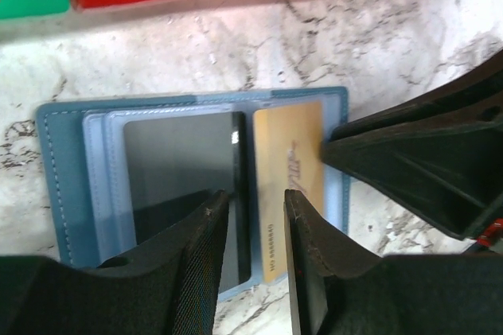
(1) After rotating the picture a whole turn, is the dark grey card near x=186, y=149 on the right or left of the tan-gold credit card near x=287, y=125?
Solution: left
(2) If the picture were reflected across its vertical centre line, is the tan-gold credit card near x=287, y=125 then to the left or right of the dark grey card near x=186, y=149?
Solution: left
